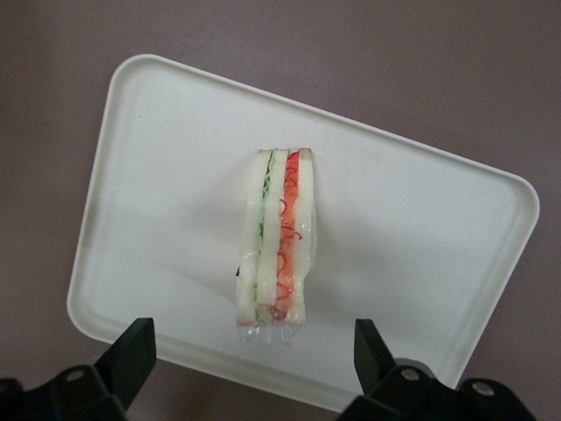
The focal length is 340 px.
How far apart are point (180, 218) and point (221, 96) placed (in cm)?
11.3

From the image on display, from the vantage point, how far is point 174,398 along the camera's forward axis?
345mm

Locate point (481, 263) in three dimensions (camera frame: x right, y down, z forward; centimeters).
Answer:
(18.0, 4.4, 30.6)

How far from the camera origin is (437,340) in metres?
0.322

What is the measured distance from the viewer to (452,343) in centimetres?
32.2

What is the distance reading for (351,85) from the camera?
28.1 centimetres

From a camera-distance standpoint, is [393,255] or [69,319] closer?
[393,255]

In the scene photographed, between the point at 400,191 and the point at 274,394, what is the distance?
23.3 cm

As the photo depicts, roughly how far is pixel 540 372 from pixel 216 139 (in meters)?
0.374

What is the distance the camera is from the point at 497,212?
0.296m

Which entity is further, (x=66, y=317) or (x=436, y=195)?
(x=66, y=317)

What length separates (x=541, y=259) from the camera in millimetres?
304

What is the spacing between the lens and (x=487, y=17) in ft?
0.878

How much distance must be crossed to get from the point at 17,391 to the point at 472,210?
31.9cm

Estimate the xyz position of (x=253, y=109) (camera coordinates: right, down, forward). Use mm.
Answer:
(-25, -89, 286)

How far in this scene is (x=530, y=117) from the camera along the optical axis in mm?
281

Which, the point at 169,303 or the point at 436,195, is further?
the point at 169,303
